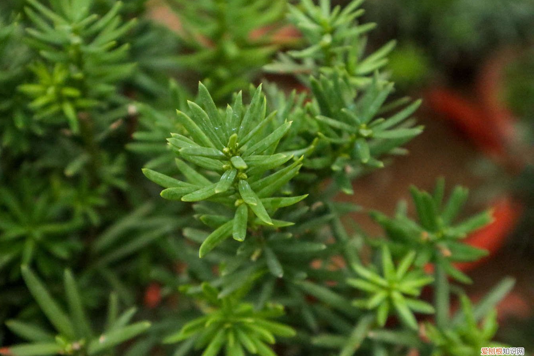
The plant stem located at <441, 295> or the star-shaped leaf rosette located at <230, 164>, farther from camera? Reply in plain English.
Of the plant stem located at <441, 295> and the star-shaped leaf rosette located at <230, 164>, the camera is farther from the plant stem.
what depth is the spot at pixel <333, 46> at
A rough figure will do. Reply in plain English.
The camera depth at the spot at pixel <333, 46> is 25 centimeters.
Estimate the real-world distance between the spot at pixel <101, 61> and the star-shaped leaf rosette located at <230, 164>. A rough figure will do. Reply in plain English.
The estimated distance from the star-shaped leaf rosette located at <230, 164> to the spot at pixel <101, 61> is 7 centimeters.
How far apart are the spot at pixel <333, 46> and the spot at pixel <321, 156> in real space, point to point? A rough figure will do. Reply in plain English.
The direct distance between the spot at pixel <333, 46> and the spot at pixel <321, 156> works out to 4 centimeters.
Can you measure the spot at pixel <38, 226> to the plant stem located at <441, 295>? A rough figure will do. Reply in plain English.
The straight-line distance between the spot at pixel <38, 226> and the plant stem located at <441, 295> is 14 centimeters.
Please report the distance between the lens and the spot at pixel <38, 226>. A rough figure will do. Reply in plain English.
The range from the camera to the spot at pixel <38, 226> is 28 centimeters.
